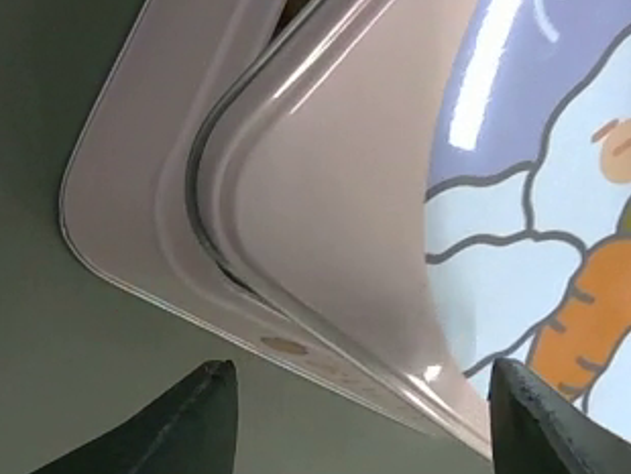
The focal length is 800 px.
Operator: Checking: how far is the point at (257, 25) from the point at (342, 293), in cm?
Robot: Close to 5.3 centimetres.
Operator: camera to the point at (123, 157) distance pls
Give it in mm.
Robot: Roughly 170 millimetres from the viewpoint.
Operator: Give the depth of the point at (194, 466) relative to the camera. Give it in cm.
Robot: Somewhere near 11.2 centimetres.
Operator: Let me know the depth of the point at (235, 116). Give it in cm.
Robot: 12.5 centimetres.
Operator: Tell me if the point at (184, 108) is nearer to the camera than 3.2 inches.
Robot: no
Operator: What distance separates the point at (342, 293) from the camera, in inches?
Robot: The camera is 5.4 inches from the point at (342, 293).
